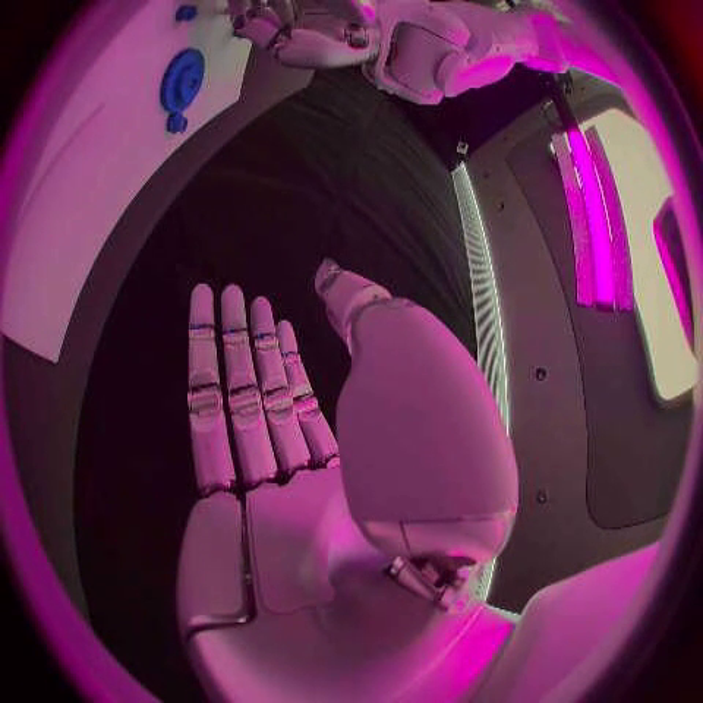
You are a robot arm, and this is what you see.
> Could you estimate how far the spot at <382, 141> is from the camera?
1233 mm.
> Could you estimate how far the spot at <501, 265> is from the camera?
1489 mm.
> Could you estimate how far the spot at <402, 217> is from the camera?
1157 mm.
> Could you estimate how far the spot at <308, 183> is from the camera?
790 mm.
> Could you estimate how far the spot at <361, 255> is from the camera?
903 mm.
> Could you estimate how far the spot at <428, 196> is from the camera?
1469 mm.
